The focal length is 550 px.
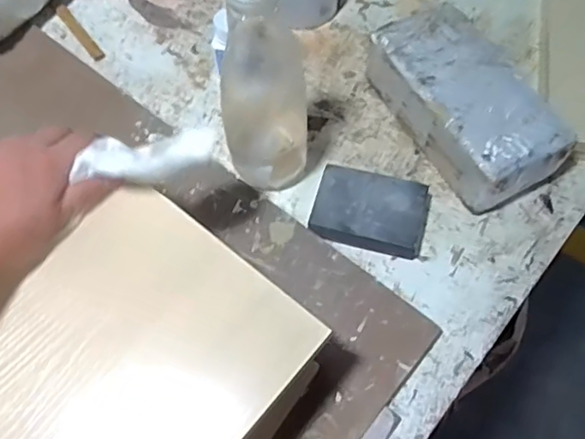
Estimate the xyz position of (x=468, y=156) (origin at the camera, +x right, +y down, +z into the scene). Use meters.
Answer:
(0.156, -0.056, 0.489)

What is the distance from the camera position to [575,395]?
49.36 inches

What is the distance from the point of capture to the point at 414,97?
52.6cm

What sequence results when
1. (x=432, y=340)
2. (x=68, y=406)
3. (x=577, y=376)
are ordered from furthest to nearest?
(x=577, y=376) > (x=432, y=340) > (x=68, y=406)

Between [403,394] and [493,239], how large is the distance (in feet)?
0.56

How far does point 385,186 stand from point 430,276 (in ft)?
0.31

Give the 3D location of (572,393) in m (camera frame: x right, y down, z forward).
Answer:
(0.642, 0.398, 1.257)

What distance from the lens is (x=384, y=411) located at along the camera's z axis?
432mm

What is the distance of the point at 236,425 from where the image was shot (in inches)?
12.72

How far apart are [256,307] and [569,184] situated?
0.36 metres

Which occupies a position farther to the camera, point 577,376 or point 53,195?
point 577,376

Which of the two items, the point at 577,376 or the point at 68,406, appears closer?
the point at 68,406

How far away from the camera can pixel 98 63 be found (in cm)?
62.1

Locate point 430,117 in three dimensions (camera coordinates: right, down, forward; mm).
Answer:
(129, -95, 517)

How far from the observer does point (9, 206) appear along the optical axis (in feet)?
1.12

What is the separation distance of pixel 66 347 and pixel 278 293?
0.451 feet

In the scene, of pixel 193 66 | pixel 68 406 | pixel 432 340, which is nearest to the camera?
pixel 68 406

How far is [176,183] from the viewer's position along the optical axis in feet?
1.72

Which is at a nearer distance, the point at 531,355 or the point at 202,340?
the point at 202,340

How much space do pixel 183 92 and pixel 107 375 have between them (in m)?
0.35

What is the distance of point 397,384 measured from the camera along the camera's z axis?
1.440 ft

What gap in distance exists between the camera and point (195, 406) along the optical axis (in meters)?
0.33

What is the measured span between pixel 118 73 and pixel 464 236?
40.7 cm
